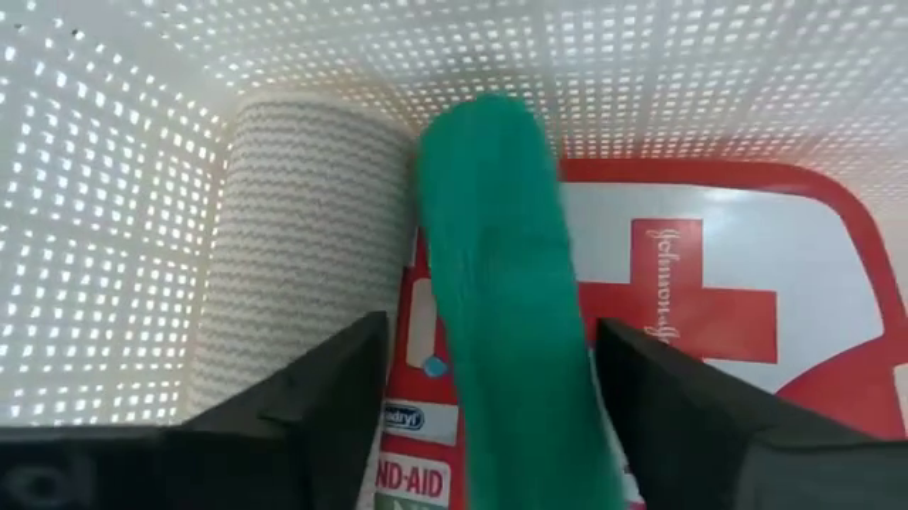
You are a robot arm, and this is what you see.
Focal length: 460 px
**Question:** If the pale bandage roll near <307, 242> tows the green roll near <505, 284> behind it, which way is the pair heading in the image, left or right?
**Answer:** left

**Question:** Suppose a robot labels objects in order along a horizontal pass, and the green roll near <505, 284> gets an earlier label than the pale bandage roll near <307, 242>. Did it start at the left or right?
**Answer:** right

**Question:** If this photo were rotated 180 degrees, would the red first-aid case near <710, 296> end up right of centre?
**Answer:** no

